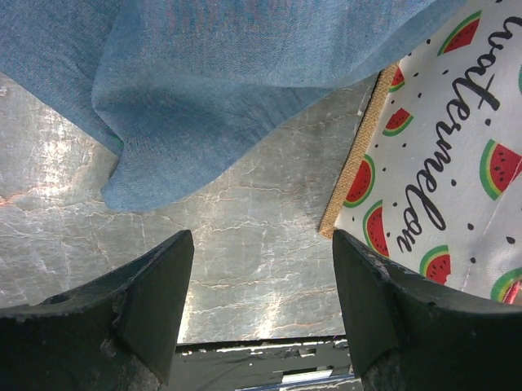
Tell me the gap between the fingertips and the blue cloth at pixel (178,83). Give it in cm.
Answer: 10.5
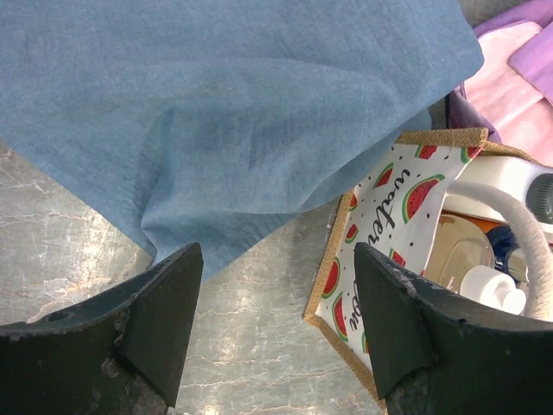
Tell me the gap between the fingertips and the blue cloth at pixel (202,121). Give it in cm.
Answer: 17.3
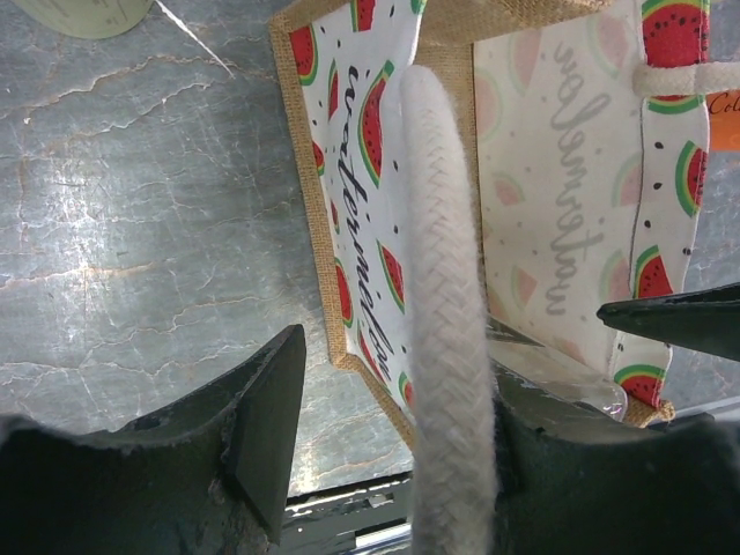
Tell me the gap between the fingertips and the cream-capped green bottle at pixel (75,17). Give it in cm.
Answer: 21.3
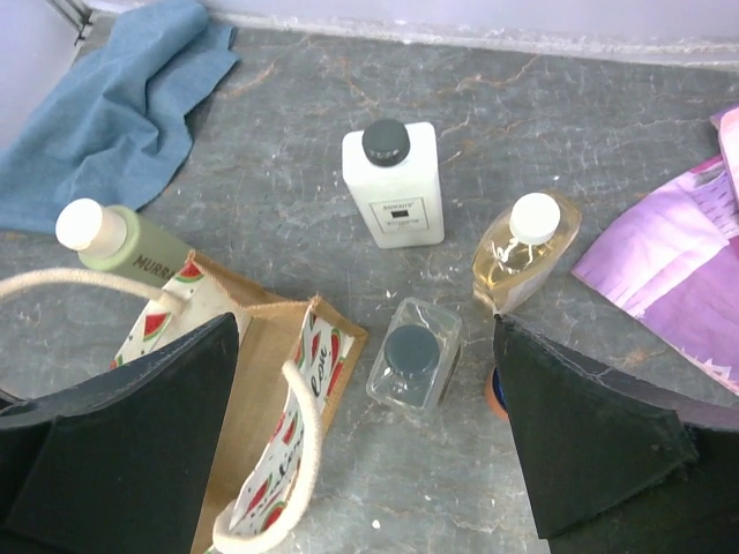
Tell me the gap between the fingertips and the white bottle at pixel (388,158). Give it in cm.
Answer: 21.6
